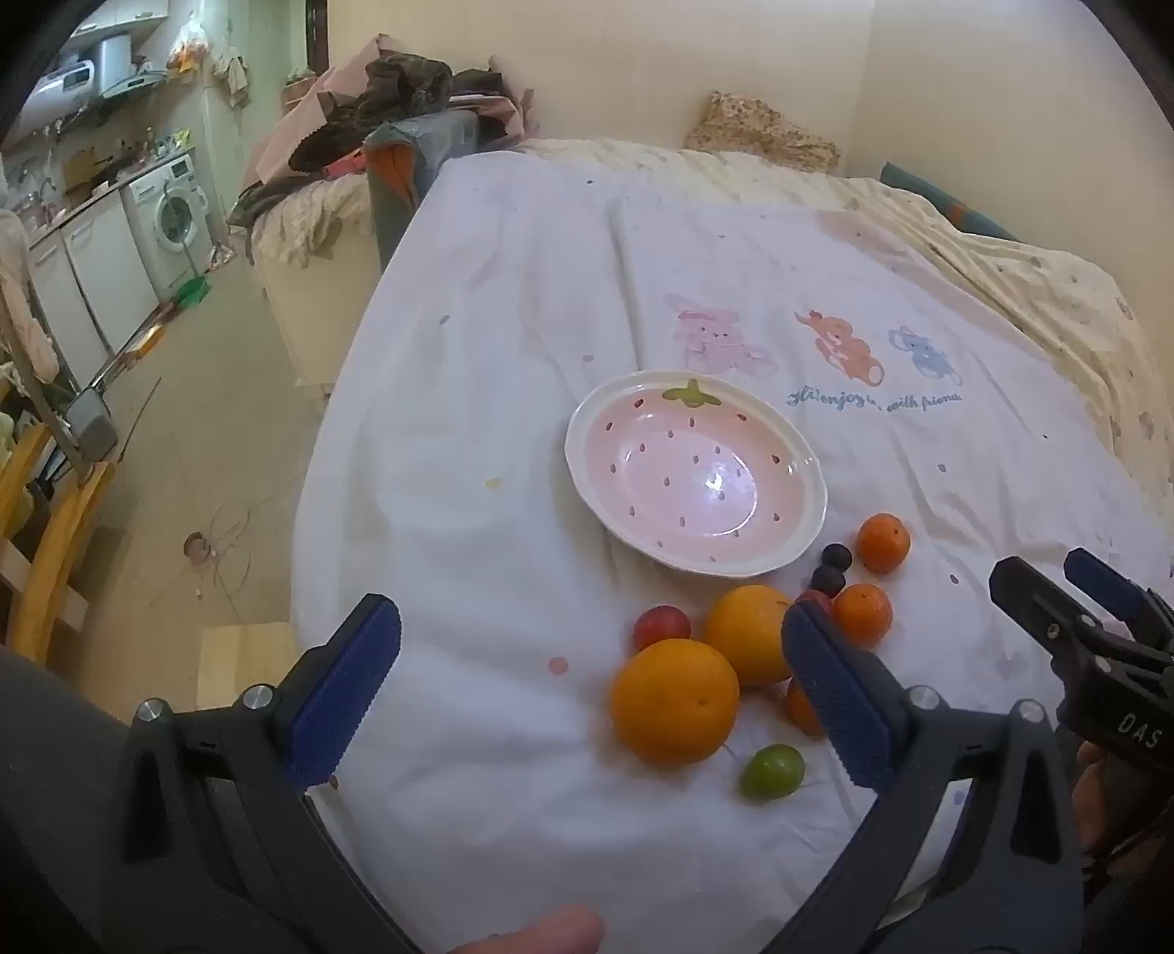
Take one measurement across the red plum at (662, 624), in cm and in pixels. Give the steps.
Actual span: about 3.2 cm
Endpoints: (632, 634), (688, 617)
Span in pixels = sqrt((688 - 632)^2 + (634 - 617)^2) = 59 px
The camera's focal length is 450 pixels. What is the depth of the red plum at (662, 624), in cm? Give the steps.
Distance from the camera = focal length * actual span / span in pixels = 450 * 3.2 / 59 = 24.4 cm
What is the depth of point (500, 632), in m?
0.229
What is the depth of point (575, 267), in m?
0.518
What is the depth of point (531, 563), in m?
0.258
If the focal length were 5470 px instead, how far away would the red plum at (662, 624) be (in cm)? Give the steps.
Distance from the camera = focal length * actual span / span in pixels = 5470 * 3.2 / 59 = 296.7 cm
